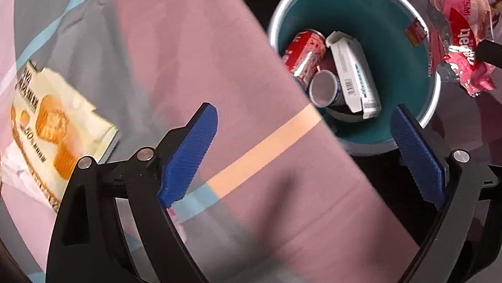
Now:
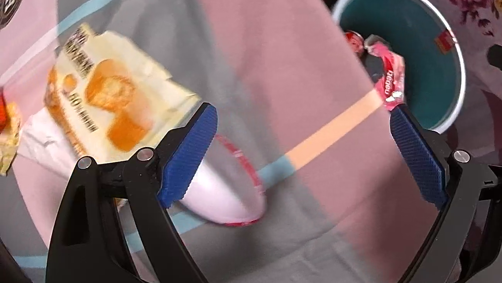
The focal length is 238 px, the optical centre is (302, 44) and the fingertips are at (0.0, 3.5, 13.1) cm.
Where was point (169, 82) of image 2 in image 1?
[93, 114]
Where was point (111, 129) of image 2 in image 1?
[56, 160]
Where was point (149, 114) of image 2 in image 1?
[79, 146]
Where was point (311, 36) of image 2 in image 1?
[231, 51]
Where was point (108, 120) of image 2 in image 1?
[53, 151]
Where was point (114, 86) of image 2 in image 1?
[54, 119]
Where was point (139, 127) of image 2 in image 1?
[73, 157]
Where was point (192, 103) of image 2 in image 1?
[112, 133]
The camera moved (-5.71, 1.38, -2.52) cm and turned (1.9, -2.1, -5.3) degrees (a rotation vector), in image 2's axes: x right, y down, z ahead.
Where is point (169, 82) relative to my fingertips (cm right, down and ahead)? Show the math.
In image 1: (93, 114)
Lens distortion: too large to triangulate
Depth by eye ≈ 14.3 cm
Right of the camera ≈ -9.0 cm
Down from the camera ≈ 2.6 cm
From the fingertips = (right, down, depth) - fingertips = (-9.0, 2.6, 14.3) - (0.0, 3.5, 13.1) = (-9.0, -0.9, 1.2) cm
If I closed now, would that point be between the fingertips? no
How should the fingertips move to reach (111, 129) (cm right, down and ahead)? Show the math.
In image 1: (56, 160)
Lens distortion: too large to triangulate
Depth by eye ≈ 11.1 cm
Right of the camera ≈ -12.5 cm
Down from the camera ≈ 5.6 cm
From the fingertips = (right, down, depth) - fingertips = (-12.5, 5.6, 11.1) - (0.0, 3.5, 13.1) = (-12.5, 2.1, -2.0) cm
If I closed now, would that point be between the fingertips? no
